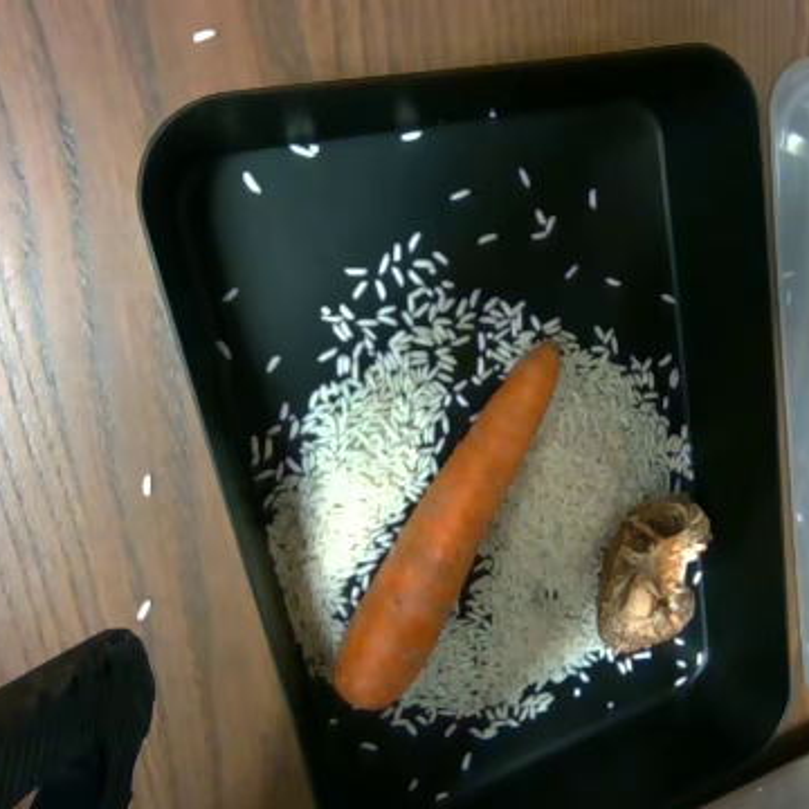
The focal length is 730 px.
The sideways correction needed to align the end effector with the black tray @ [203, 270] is 8.5 centimeters left.
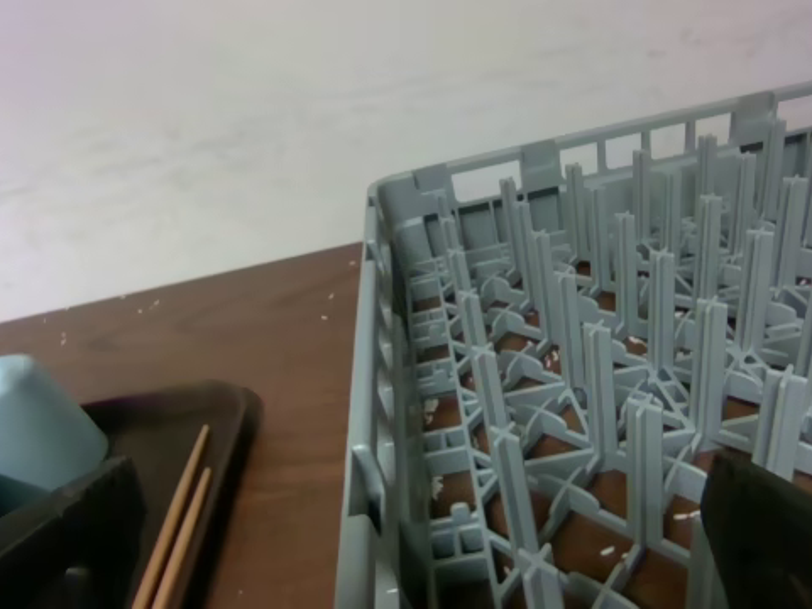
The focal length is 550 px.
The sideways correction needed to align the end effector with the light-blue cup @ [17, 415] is 25.3 centimeters left.
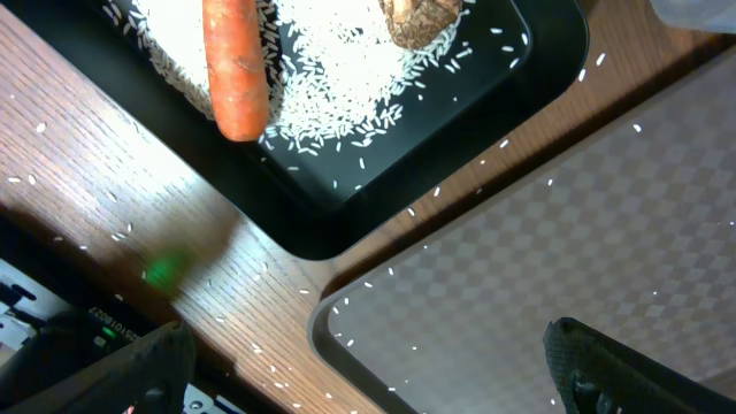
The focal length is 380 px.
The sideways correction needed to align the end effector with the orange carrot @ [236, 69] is 6.4 centimeters left.
